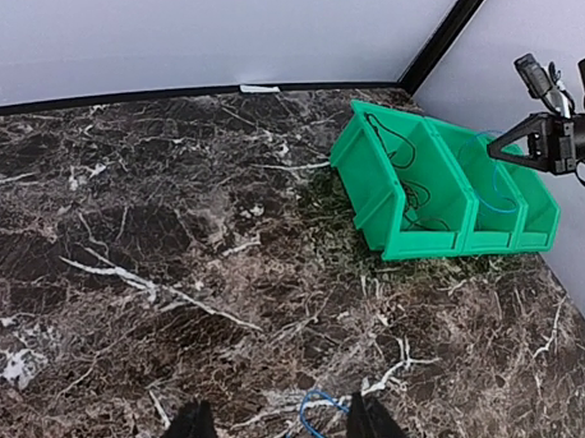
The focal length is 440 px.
Query: Depth difference? the point at (239, 1) vs. the point at (153, 227). Answer in m. A rough figure will do. Format: JSON
Result: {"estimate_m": 0.09}
